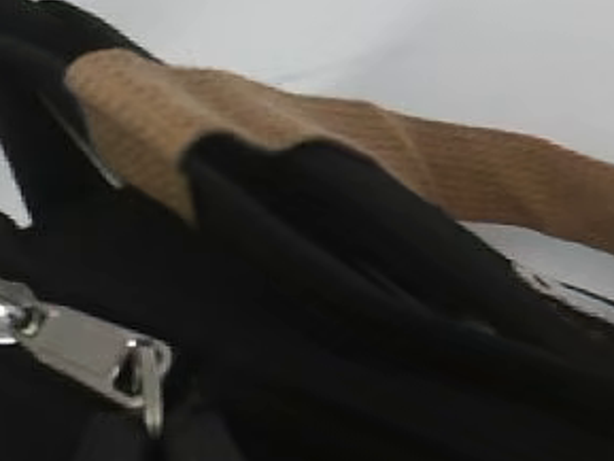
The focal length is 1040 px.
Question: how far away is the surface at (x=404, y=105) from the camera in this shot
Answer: 0.348 m.

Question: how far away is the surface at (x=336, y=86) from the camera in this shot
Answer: 0.355 m.

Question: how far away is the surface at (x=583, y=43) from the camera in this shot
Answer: 0.343 m.

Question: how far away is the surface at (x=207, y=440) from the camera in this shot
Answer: 0.107 m.

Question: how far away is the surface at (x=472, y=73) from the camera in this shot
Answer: 0.347 m.

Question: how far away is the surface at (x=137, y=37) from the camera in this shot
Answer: 0.376 m.

